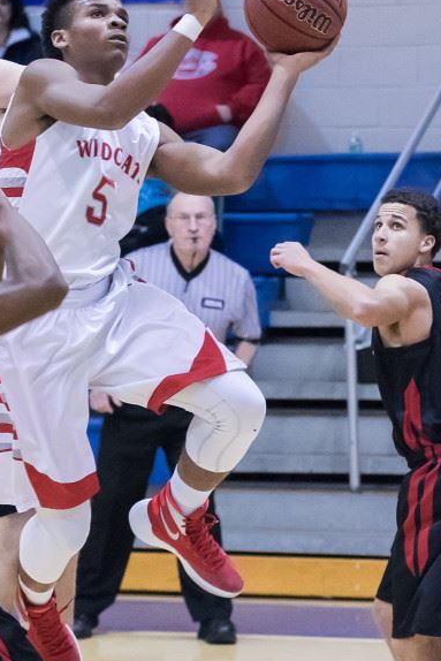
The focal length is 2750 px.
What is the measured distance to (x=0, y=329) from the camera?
4663 millimetres

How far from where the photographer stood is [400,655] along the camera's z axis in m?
7.90

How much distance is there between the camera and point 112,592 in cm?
1211

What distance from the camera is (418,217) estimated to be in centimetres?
823

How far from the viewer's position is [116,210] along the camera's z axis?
718 centimetres

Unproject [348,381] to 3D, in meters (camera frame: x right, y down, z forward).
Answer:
(0.64, 0.26, 13.83)

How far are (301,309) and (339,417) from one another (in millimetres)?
1754

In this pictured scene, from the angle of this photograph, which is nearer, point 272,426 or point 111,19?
point 111,19

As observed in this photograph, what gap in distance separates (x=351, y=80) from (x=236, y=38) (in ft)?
3.10

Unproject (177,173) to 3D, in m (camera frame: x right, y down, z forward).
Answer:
(-0.11, -0.42, 7.26)

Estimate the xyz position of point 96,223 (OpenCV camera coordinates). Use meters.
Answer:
(-0.32, -0.28, 7.14)

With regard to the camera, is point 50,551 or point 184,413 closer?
point 50,551

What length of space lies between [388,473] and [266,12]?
7131 mm

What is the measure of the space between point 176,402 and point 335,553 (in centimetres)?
625

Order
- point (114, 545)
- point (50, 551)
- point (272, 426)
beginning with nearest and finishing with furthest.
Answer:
point (50, 551) → point (114, 545) → point (272, 426)

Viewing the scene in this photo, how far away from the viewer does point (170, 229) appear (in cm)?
1282

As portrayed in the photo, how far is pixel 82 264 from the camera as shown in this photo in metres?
7.15

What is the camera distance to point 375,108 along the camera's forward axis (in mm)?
17114

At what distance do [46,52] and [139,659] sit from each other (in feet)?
14.0

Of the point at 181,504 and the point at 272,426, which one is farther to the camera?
the point at 272,426

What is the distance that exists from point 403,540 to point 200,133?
26.5 feet

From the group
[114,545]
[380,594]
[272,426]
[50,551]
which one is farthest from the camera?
[272,426]

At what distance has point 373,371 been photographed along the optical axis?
1476cm
